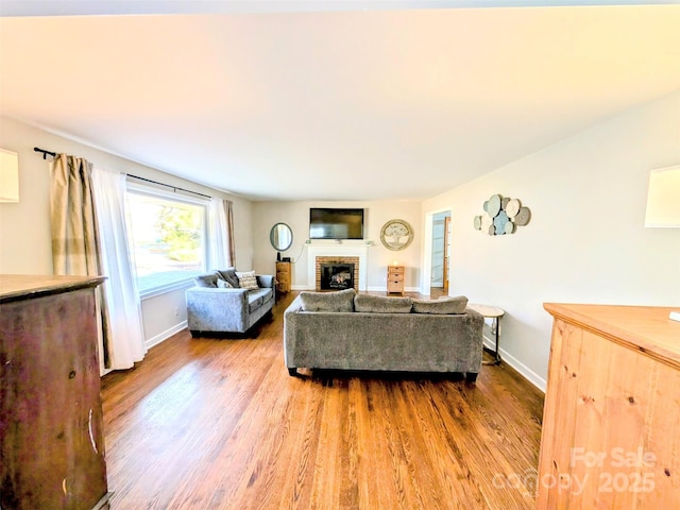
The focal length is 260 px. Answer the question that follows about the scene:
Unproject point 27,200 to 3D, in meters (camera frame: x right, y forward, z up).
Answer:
(-2.45, 2.05, 0.43)

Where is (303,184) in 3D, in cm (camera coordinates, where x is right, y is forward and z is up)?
(-59, 421, 114)

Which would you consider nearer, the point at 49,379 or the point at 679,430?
the point at 679,430

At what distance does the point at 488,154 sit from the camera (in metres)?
2.64

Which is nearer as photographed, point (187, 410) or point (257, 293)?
point (187, 410)

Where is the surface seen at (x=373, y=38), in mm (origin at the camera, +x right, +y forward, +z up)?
(137, 1071, 886)

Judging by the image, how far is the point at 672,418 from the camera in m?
0.66

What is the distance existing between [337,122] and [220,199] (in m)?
3.75

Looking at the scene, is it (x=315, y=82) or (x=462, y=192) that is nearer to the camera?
(x=315, y=82)

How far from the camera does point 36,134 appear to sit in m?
2.08

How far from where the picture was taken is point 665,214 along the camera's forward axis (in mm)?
1130

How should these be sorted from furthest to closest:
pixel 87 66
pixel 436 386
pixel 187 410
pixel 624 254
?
pixel 436 386 → pixel 187 410 → pixel 624 254 → pixel 87 66

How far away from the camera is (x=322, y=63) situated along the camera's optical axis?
1221 millimetres

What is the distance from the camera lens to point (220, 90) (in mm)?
1472

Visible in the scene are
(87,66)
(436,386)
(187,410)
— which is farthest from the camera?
(436,386)

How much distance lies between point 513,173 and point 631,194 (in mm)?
1266

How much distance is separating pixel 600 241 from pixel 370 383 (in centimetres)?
222

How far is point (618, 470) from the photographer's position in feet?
2.57

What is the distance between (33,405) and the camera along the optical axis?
1.00 m

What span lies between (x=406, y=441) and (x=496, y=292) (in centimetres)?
218

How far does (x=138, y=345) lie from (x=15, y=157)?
80.5 inches

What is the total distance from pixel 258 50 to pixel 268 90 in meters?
0.32

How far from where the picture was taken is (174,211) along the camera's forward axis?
13.1 ft
